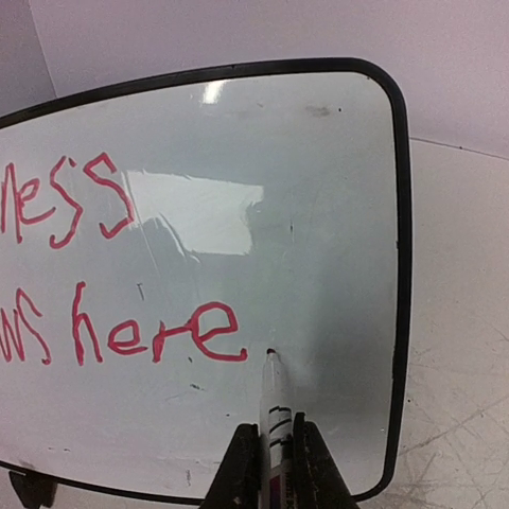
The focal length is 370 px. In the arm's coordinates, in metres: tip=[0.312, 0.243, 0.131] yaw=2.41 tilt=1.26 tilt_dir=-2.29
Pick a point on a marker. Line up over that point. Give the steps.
Marker: pixel (278, 495)
Where the gripper would land: (293, 499)
Offset right in the picture ≈ 0.000 m
Offset up in the picture ≈ -0.021 m
Picture right, in the arm's axes = (cos(yaw), sin(yaw)) = (cos(2.41), sin(2.41)) = (-0.744, 0.668)
Picture up, in the arm's axes = (-sin(yaw), cos(yaw)) = (-0.668, -0.744)
Move = offset right × picture right + offset up × picture up = 0.000 × (-0.744, 0.668) + (-0.021) × (-0.668, -0.744) = (0.014, 0.016) m
Goal = tip + move = (0.312, 0.243) + (0.014, 0.016) = (0.326, 0.259) m
Length of the move = √(0.014² + 0.016²) = 0.021 m
Lined up to begin with (within 0.02 m)? 0.021 ≥ 0.02, so no
